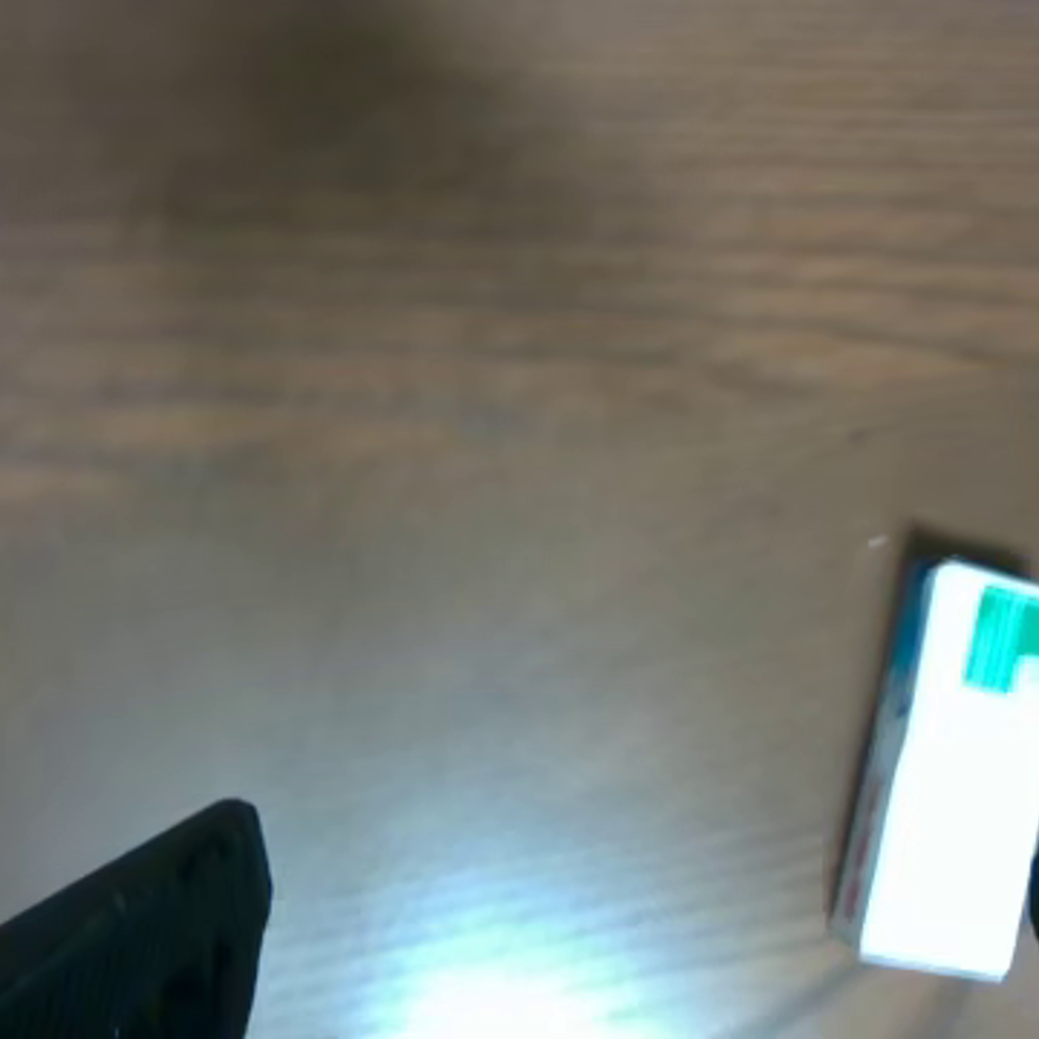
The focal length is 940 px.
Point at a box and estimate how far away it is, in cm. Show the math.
Location: (988, 630)
Endpoints: (916, 968), (996, 572)
Apparent span = √((996 - 916)² + (968 - 572)²) = 404 px
True span ≈ 12.5 cm
Distance = focal length · true span / apparent span = 940 · 12.5 / 404 = 29.1 cm
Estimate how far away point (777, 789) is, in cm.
30.0
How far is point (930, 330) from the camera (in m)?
0.32
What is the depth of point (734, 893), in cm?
29.4
